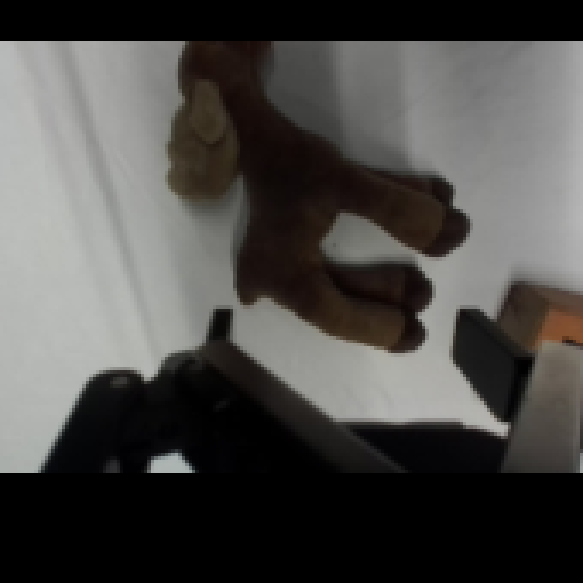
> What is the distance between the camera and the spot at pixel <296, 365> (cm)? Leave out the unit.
30.8
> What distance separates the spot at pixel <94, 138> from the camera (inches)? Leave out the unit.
9.6
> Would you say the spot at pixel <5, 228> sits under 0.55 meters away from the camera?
yes
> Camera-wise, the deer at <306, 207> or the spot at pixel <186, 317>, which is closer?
deer at <306, 207>
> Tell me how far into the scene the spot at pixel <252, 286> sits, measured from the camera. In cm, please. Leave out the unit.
25.1
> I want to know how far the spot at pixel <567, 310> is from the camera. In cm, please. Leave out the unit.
26.5
